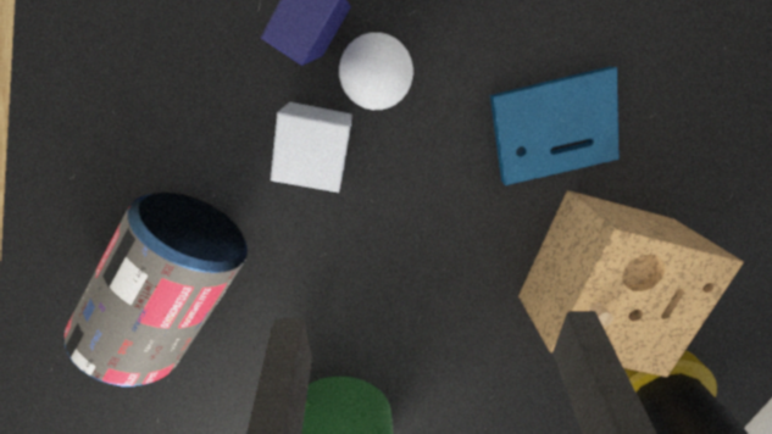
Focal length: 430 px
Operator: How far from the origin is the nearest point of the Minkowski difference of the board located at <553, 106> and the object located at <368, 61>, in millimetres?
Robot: 56
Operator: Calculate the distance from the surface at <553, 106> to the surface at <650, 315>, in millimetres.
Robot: 147
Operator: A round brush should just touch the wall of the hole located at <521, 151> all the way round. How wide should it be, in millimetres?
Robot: 7
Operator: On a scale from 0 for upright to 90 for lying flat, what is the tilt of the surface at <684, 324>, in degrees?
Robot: 90
